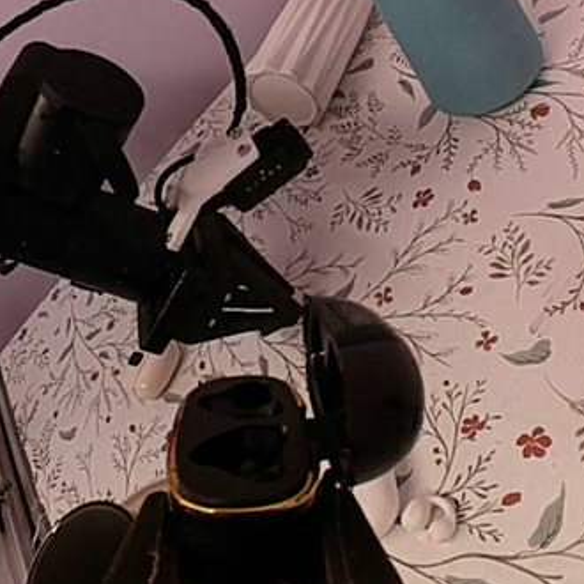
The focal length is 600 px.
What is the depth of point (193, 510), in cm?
7.5
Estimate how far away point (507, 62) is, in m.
0.380
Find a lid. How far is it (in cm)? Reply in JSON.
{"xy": [365, 377], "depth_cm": 7.8}
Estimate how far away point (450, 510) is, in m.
0.255
